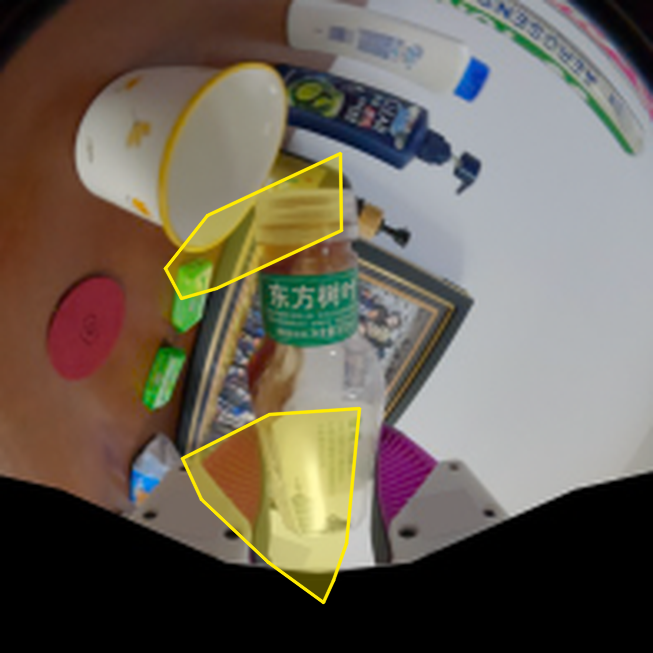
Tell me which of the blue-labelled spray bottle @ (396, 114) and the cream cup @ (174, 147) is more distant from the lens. the blue-labelled spray bottle
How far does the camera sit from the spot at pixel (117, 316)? 19.7cm
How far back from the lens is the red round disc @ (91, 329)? 16.7cm
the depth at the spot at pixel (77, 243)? 12.4cm
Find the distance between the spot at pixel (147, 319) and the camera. 25.3cm
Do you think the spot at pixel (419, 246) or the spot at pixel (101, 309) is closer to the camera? the spot at pixel (101, 309)
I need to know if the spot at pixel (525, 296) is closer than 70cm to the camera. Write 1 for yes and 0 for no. 1
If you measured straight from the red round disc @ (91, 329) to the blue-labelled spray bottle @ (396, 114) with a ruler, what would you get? 31.9cm
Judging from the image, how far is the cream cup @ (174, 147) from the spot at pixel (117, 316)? 18.1cm
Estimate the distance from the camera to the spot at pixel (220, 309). 37.7cm
